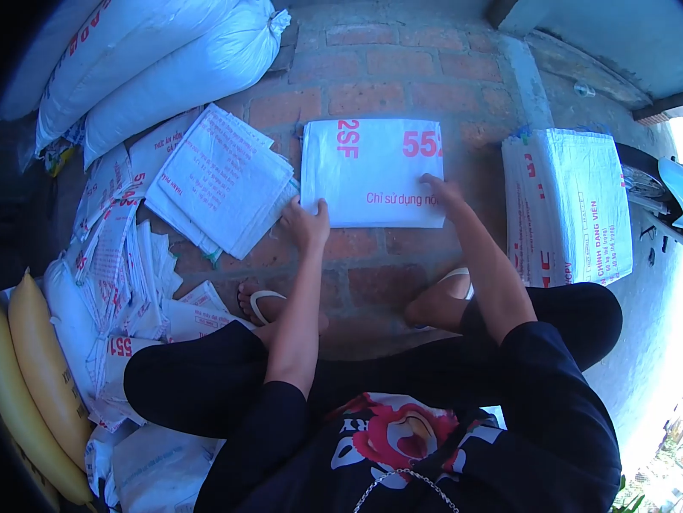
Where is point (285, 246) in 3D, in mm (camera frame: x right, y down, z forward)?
(-143, -26, 653)

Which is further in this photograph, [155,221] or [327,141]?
[155,221]

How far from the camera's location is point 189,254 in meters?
0.688

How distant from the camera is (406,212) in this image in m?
0.590

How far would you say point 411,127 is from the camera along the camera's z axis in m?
0.571

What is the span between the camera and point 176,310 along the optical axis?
66.0cm

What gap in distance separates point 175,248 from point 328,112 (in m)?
0.587

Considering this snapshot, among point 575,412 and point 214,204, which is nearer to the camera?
point 575,412

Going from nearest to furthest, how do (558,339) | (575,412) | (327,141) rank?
(575,412), (558,339), (327,141)

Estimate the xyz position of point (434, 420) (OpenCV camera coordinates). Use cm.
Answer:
(13.5, 25.1, 32.3)

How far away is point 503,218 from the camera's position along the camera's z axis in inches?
24.06

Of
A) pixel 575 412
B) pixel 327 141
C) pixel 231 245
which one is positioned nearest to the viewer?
pixel 575 412

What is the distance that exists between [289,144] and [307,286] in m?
0.390

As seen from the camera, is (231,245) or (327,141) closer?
(327,141)

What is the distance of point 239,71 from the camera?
0.439m

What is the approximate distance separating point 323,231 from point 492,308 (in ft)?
1.149

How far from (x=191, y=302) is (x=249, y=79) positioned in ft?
2.017

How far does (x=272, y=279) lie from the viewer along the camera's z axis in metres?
0.669

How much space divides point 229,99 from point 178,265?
0.520 meters

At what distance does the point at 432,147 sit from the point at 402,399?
0.543 m

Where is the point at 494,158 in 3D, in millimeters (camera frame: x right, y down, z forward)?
(409, -273, 591)

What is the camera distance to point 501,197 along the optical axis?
1.973 feet

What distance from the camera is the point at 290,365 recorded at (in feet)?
1.209
